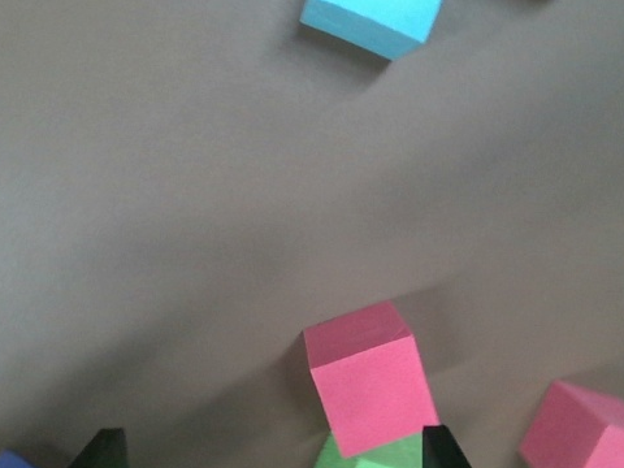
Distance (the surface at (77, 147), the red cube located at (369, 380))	8in
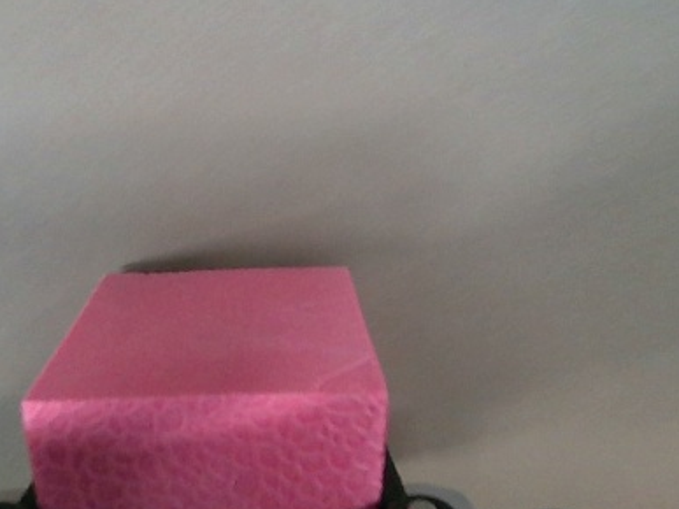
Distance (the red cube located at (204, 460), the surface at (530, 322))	4in
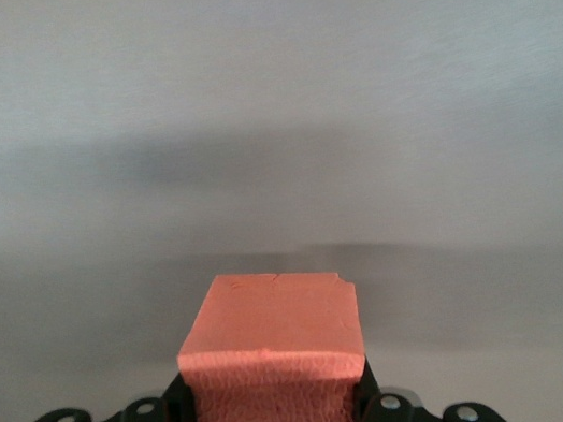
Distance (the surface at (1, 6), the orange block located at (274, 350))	9in
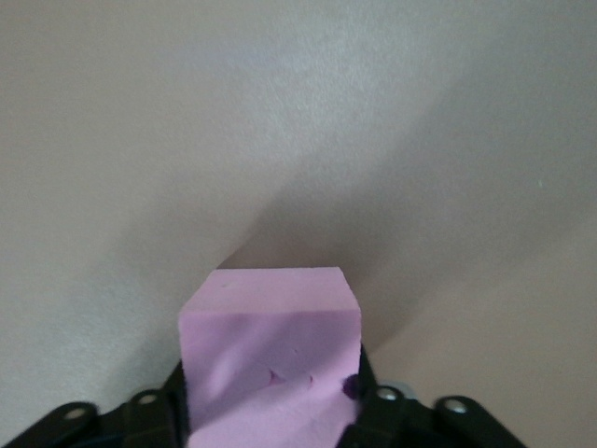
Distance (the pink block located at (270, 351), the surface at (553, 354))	6in
